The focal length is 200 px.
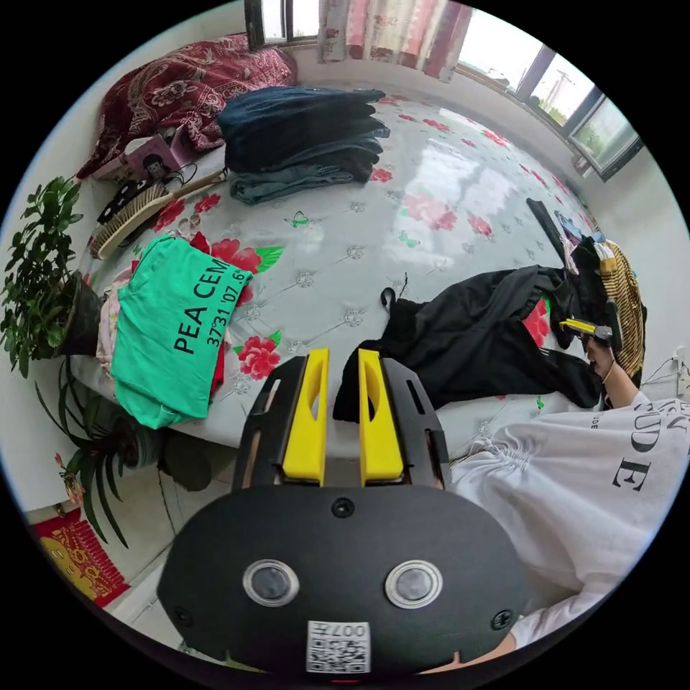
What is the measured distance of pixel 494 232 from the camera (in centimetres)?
46.6

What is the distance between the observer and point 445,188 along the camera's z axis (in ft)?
1.573

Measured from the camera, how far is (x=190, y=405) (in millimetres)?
289

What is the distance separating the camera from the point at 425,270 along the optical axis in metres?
0.421

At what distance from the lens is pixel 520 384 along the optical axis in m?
0.383

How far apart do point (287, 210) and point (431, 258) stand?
37.0 centimetres

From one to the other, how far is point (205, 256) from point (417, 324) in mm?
446

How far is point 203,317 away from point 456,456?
57.0 cm

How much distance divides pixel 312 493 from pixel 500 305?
52.6cm

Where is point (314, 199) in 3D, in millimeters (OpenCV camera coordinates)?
(-82, -384, 431)

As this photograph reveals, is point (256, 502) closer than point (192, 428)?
Yes

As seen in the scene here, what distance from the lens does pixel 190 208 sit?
0.404 m

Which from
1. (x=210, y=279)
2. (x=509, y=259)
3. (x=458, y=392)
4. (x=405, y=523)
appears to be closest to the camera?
(x=405, y=523)

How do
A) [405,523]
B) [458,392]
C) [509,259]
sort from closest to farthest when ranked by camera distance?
[405,523], [458,392], [509,259]

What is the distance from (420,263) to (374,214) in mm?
171

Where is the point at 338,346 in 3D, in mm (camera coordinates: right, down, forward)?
(-16, -7, 380)

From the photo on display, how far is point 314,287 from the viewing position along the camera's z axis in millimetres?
394

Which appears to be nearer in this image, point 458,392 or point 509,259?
point 458,392

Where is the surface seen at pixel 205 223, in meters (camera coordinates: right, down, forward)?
(-0.378, -0.336, 0.398)

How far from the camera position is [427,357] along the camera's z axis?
35.7cm

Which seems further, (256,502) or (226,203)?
(226,203)

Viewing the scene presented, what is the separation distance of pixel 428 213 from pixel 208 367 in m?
0.633

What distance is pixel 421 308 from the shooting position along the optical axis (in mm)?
380
